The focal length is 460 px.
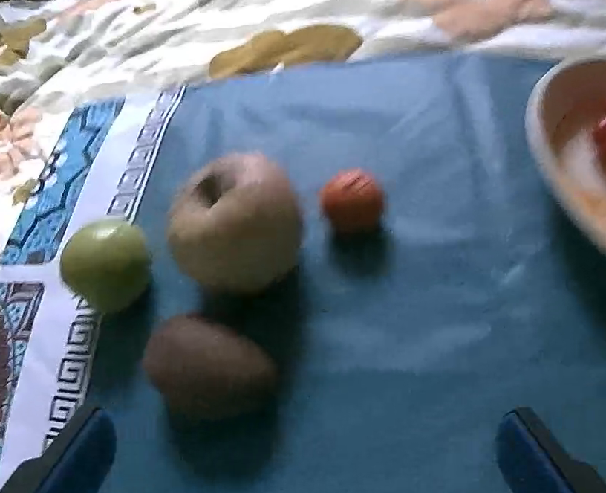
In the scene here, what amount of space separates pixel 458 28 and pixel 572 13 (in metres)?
0.24

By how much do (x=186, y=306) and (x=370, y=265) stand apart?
0.349 feet

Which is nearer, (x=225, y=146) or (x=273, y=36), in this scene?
(x=225, y=146)

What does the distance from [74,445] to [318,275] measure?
6.86 inches

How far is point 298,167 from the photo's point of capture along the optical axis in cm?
29.3

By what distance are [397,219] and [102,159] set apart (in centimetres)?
24.5

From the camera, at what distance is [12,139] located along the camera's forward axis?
31.73 inches

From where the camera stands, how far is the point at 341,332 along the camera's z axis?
0.736 feet

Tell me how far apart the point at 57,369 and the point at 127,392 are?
6.0 cm

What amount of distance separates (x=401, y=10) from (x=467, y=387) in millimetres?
699

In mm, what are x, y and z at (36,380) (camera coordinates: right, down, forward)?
(-172, 83, 247)

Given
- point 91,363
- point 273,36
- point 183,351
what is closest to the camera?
point 183,351

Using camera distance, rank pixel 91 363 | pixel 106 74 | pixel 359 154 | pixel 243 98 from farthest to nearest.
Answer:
1. pixel 106 74
2. pixel 243 98
3. pixel 359 154
4. pixel 91 363

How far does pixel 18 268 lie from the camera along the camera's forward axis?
0.30 meters

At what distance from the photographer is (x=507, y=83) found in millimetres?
300

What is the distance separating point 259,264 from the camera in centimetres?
21.0

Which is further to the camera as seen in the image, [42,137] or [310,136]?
[42,137]

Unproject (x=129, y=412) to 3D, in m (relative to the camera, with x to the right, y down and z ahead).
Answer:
(-0.095, 0.089, 0.224)

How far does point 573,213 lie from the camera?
0.638 feet

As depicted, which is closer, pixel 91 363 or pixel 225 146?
pixel 91 363

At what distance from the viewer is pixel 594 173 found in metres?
0.24

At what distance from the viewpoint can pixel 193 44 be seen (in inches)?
31.47

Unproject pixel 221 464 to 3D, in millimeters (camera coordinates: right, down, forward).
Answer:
(-39, 104, 199)
